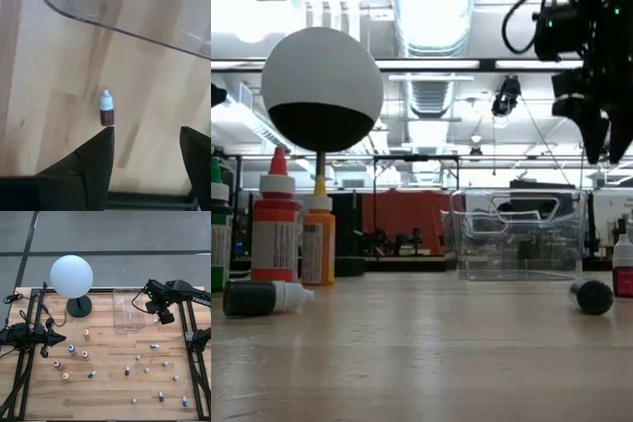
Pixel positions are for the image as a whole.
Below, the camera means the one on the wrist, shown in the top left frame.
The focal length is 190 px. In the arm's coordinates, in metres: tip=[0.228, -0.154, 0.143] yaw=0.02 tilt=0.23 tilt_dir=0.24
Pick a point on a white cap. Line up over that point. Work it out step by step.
White cap: pixel (106, 107)
Spot straight below the gripper: (115, 83)
Offset right in the image: about -0.015 m
Offset up in the image: about -0.028 m
Image right, in the arm's axes = (cos(yaw), sin(yaw)) = (cos(0.02), sin(0.02)) = (1.000, 0.020)
Image up, in the arm's axes = (-sin(yaw), cos(yaw)) = (-0.020, 1.000)
Move = offset right * image right + offset up * image up = -0.015 * (1.000, 0.020) + (-0.028) * (-0.020, 1.000) = (-0.014, -0.028) m
Target = tip + move = (0.228, -0.154) + (-0.014, -0.028) = (0.214, -0.182) m
Distance to move = sqrt((-0.014)^2 + (-0.028)^2) = 0.031 m
Already lined up (within 0.02 m)? 0.031 >= 0.02, so no
